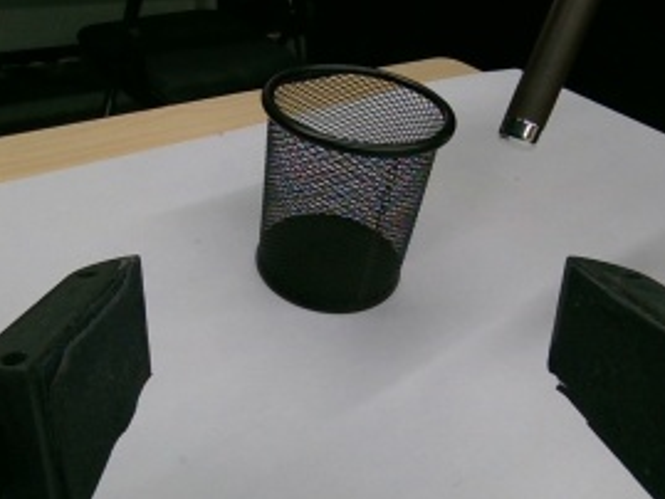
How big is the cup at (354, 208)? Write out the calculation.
Actual size: about 12.6 cm
Opposite edges: (352, 310), (359, 68)
Size in pixels = sqrt((359 - 352)^2 + (310 - 68)^2) = 242 px
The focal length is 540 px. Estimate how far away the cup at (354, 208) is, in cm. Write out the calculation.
Distance = focal length * actual size / size in pixels = 540 * 12.6 / 242 = 28.1 cm
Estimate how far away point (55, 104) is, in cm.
172.1
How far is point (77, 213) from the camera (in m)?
0.320
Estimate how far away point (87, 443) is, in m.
0.078
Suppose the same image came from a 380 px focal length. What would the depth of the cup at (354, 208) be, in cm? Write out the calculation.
Distance = focal length * actual size / size in pixels = 380 * 12.6 / 242 = 19.8 cm
